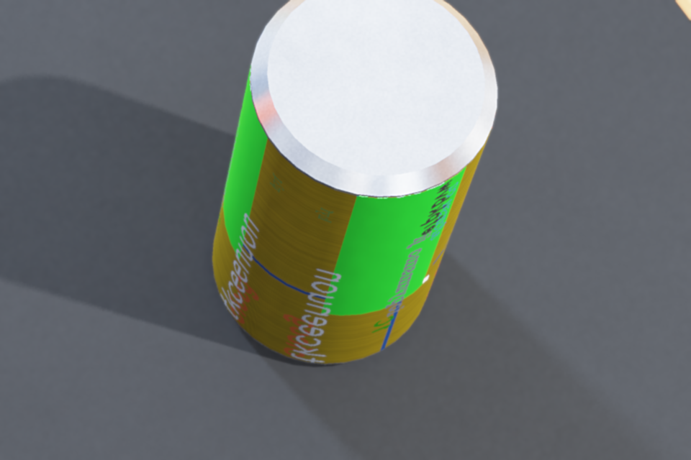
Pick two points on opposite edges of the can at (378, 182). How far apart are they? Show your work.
Real size ≈ 6.5 cm
Edges: (232, 151), (463, 200)
Size in pixels = √((463 - 232)² + (200 - 151)²) = 236 px
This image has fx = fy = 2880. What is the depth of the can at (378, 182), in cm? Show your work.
Distance from the camera = focal length × real size / size in pixels = 2880 × 6.5 / 236 = 79.3 cm
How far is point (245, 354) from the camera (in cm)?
85.5
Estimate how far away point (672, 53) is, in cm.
91.8
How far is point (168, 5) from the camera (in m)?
0.90
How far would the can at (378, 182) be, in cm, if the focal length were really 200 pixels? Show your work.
Distance from the camera = focal length × real size / size in pixels = 200 × 6.5 / 236 = 5.5 cm
